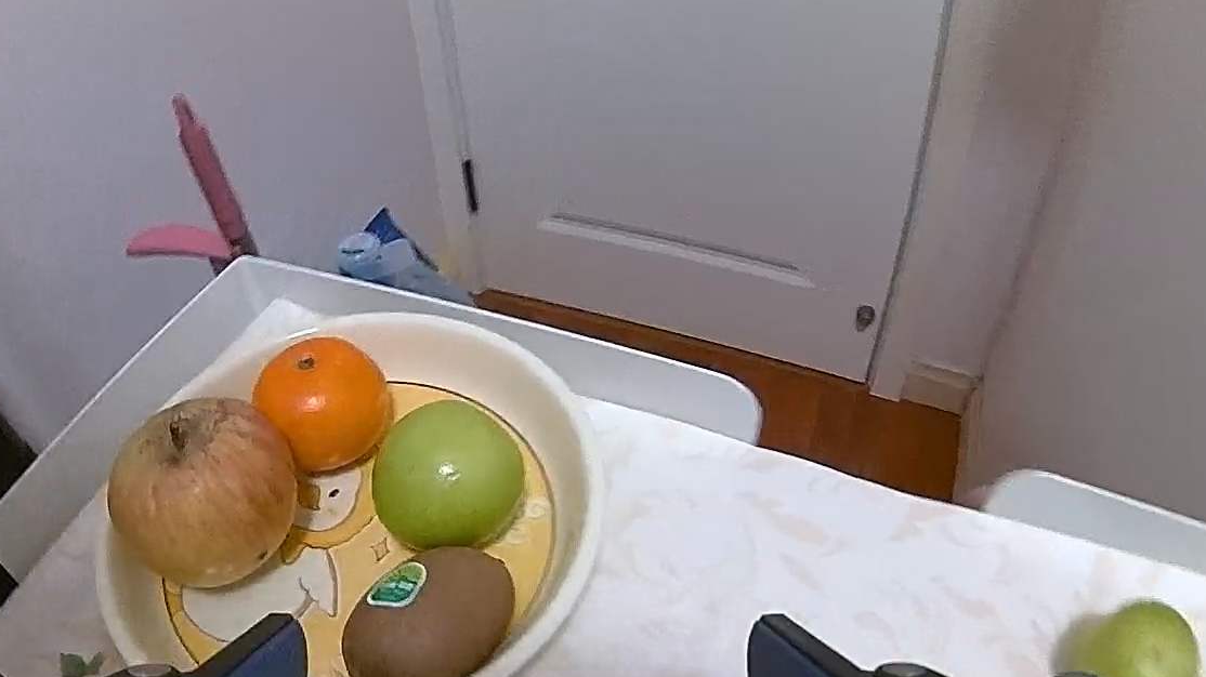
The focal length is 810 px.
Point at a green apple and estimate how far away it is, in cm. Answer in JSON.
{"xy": [446, 475], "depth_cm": 27.7}
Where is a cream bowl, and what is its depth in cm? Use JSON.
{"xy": [575, 463], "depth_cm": 30.3}
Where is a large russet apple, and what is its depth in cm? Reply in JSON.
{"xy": [202, 489], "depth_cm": 25.8}
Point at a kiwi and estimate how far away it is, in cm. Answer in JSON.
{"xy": [429, 624], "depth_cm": 24.5}
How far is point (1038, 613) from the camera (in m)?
0.266
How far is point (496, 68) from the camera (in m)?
1.213
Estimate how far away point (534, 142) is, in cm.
129.6
